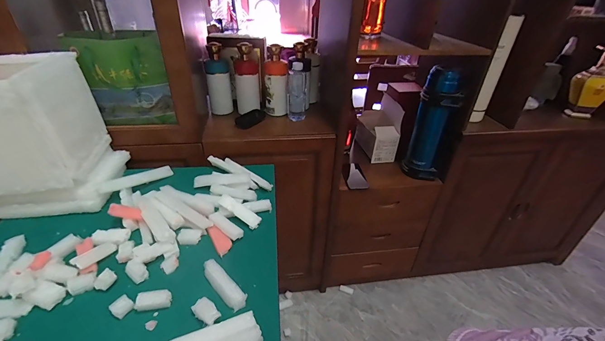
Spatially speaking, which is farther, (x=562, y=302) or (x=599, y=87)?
(x=562, y=302)

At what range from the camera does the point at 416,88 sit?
3.371 ft

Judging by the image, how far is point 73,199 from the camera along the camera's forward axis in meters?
0.621

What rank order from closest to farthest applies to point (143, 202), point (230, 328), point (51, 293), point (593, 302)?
point (230, 328) < point (51, 293) < point (143, 202) < point (593, 302)

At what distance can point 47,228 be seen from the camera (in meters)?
0.602

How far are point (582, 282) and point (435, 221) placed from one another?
728mm

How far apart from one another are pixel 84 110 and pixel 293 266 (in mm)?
859

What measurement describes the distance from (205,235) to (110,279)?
6.73 inches

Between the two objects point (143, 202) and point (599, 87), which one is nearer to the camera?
point (143, 202)

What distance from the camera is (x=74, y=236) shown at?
0.556 meters

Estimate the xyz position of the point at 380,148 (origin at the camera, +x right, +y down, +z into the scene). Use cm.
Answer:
(30.0, -8.6, 110.6)

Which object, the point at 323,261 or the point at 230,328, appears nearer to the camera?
the point at 230,328

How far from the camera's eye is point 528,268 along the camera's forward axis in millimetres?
1313

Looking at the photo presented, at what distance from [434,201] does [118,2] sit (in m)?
1.452

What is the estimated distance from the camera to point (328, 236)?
110.4 cm

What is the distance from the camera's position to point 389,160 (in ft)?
3.720

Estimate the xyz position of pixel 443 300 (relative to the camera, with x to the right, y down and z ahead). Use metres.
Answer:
(0.595, 0.548, 1.217)

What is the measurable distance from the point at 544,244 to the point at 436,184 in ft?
2.077

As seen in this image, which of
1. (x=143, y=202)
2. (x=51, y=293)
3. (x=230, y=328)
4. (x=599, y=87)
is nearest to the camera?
(x=230, y=328)

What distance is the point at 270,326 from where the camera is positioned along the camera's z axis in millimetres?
446

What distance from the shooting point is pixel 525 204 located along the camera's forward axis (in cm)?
110.0

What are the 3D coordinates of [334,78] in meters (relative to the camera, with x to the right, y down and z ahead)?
(0.113, -0.328, 1.025)

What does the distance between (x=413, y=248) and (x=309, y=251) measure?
1.435ft
